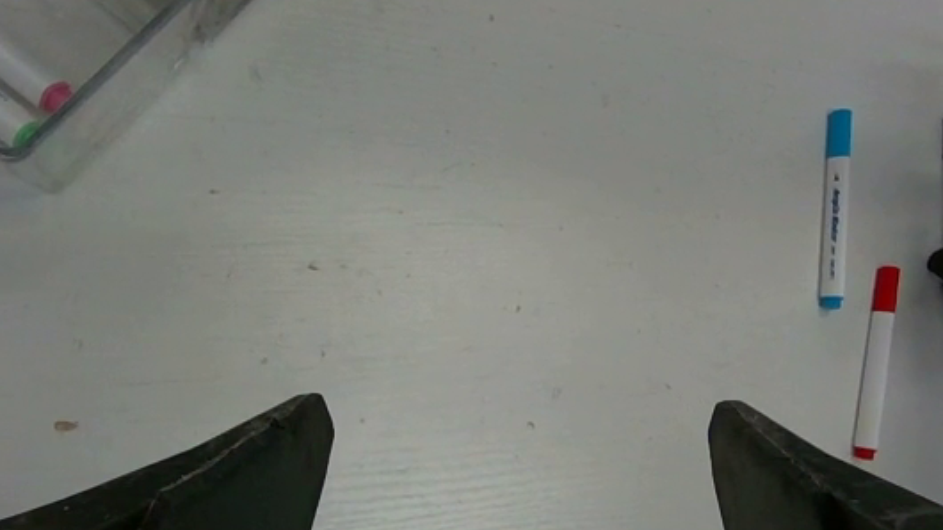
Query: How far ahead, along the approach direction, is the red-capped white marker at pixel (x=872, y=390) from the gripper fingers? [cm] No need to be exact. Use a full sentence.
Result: Moving straight along its axis, the tool tip reaches the level of the red-capped white marker at pixel (x=872, y=390) after 17 cm.
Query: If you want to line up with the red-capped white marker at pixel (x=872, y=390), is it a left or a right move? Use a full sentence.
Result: Relative to the gripper, the red-capped white marker at pixel (x=872, y=390) is on the right.
